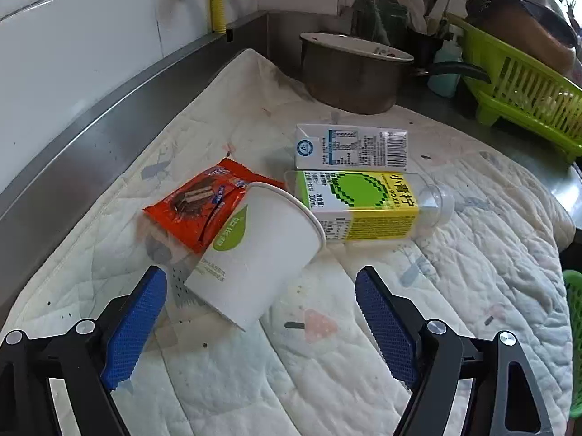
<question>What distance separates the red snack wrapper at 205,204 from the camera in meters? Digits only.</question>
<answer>0.236</answer>
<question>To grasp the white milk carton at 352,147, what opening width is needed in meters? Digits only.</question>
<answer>0.040</answer>
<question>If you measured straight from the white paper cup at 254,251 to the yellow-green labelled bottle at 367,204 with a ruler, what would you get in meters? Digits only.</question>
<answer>0.100</answer>
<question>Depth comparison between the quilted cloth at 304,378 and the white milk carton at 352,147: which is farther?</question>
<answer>white milk carton</answer>
